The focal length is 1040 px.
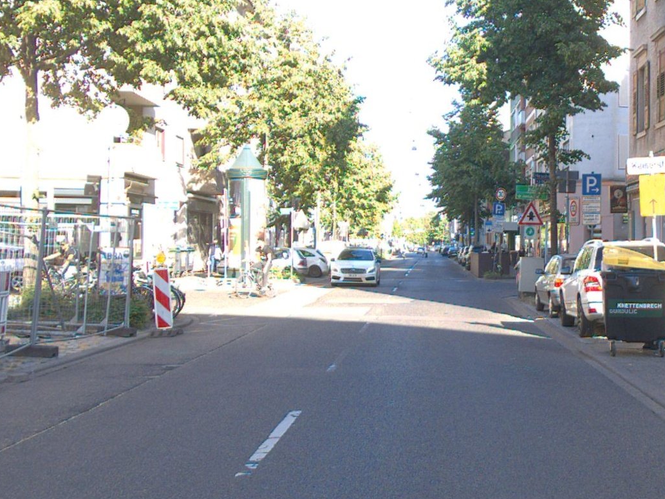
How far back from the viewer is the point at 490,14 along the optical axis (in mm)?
27516

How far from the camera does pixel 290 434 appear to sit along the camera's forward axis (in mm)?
8834

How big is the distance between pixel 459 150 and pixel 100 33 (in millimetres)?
60590

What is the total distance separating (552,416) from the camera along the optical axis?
9.56 meters

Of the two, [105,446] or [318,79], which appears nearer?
[105,446]

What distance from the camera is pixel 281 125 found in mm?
45415

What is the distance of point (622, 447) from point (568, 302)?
1289 cm

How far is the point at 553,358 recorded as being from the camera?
15.2 meters

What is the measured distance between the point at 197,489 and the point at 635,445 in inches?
143

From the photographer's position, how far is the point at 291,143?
147ft

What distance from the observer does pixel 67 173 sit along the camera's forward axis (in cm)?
4070

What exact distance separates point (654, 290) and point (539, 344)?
9.43ft

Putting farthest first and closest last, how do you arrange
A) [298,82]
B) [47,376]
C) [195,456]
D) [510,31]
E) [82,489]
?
[298,82], [510,31], [47,376], [195,456], [82,489]

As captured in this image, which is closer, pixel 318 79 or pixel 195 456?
pixel 195 456

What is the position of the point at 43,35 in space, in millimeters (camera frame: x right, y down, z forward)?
(-5037, -3581, 18953)

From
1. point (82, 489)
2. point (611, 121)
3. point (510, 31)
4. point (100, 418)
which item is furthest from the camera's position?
point (611, 121)

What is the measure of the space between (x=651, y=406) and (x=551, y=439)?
2.39 meters

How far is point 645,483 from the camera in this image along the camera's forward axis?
6.86 meters

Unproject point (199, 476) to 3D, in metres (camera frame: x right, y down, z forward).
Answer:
(-0.89, 1.47, 7.23)

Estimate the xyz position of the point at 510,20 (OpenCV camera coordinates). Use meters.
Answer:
(4.76, -5.85, 27.53)

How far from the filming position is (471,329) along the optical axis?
20.3 meters

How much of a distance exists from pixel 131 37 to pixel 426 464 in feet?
45.6

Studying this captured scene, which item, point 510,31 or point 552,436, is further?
point 510,31
